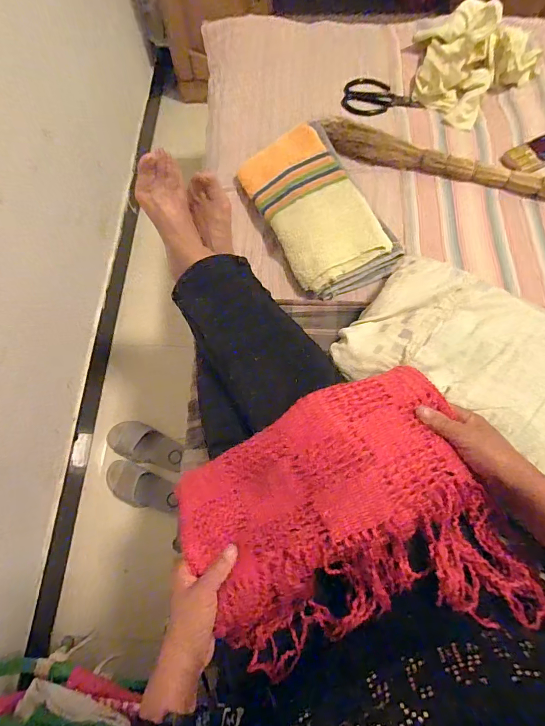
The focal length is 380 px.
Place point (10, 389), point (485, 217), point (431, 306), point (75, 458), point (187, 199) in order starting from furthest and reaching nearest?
point (75, 458) > point (10, 389) > point (485, 217) > point (187, 199) > point (431, 306)

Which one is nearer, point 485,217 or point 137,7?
point 485,217

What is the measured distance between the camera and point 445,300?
0.556m

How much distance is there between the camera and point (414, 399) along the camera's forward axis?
17.79 inches

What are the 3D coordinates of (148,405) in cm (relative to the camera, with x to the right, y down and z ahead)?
(-41.0, 14.2, 125.8)

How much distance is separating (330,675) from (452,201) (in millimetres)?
755

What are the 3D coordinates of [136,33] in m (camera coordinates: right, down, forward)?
(-0.503, -1.218, 1.442)

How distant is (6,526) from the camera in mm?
795

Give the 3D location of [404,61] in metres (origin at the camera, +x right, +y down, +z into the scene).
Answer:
(0.291, -0.663, 0.855)

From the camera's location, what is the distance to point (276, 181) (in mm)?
738

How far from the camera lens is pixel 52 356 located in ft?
3.318

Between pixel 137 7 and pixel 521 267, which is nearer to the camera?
pixel 521 267

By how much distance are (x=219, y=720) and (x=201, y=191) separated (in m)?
0.672

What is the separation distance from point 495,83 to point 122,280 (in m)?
1.083

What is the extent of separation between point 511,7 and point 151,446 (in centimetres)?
171.0

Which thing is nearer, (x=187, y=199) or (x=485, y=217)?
(x=187, y=199)

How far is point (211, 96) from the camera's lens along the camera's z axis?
3.013 feet

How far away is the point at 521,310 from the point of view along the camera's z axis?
0.550m

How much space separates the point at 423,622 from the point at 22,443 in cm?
87.4

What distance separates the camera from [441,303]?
21.83 inches

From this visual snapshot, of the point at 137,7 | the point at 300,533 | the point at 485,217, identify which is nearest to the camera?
the point at 300,533

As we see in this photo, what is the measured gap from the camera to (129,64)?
1.449 m

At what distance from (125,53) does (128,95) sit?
135 millimetres
